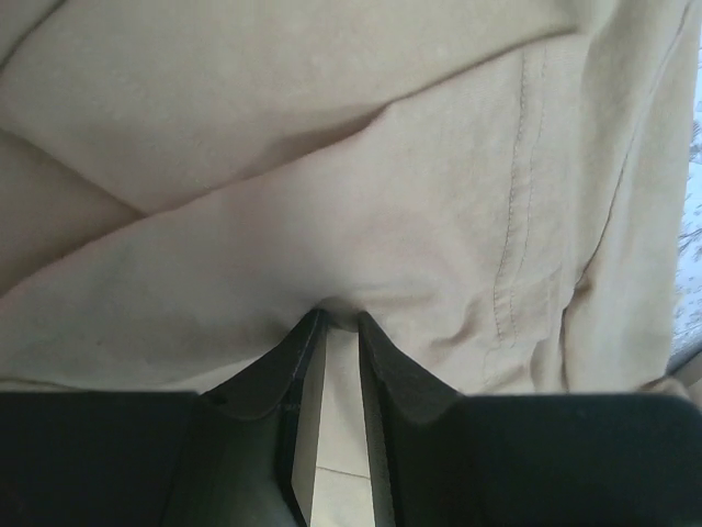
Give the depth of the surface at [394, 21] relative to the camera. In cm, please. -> 11.4 cm
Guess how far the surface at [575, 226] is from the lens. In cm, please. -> 18.5 cm
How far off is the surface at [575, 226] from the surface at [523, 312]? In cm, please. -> 4.3 cm
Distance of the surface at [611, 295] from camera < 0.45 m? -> yes
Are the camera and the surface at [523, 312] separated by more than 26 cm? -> no
